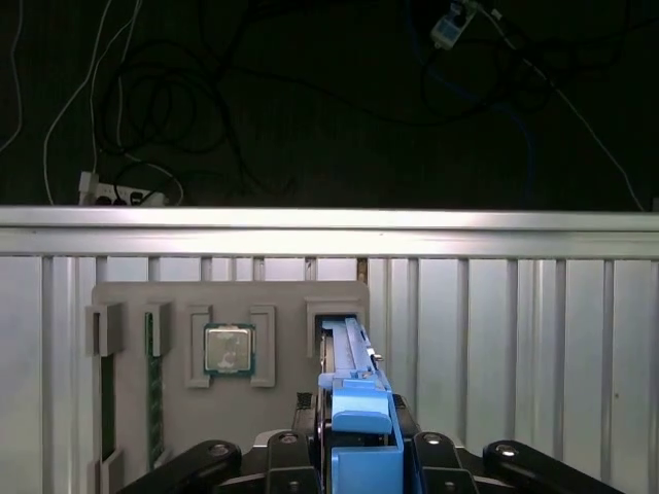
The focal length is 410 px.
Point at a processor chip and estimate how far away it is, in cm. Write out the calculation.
Pixel: (230, 350)
Edges: (204, 349), (253, 350)
Size in pixels = sqrt((253 - 204)^2 + (350 - 349)^2) = 49 px
True size: about 3.5 cm
Depth = focal length * true size / size in pixels = 410 * 3.5 / 49 = 29.3 cm
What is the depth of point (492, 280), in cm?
32.0
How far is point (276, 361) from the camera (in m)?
0.303
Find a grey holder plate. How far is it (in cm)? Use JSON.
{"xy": [135, 298], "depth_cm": 29.9}
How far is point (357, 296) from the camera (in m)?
0.308
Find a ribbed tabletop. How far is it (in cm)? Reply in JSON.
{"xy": [515, 340], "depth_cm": 32.1}
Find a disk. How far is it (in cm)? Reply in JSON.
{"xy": [349, 344], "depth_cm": 20.6}
